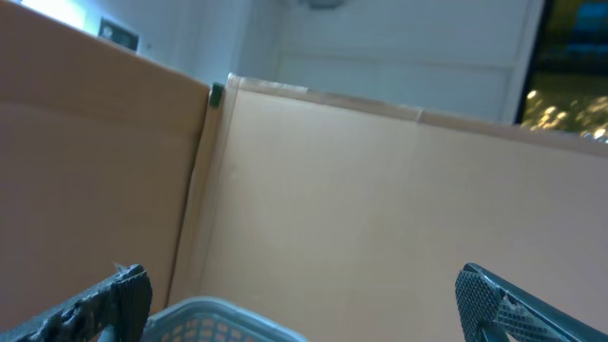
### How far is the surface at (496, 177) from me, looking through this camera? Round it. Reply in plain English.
The surface at (496, 177) is at a depth of 66 centimetres.

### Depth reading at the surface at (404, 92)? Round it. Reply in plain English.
The z-distance from the camera to the surface at (404, 92) is 250 centimetres.

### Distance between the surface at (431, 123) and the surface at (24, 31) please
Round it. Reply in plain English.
The Euclidean distance from the surface at (431, 123) to the surface at (24, 31) measures 76 centimetres.

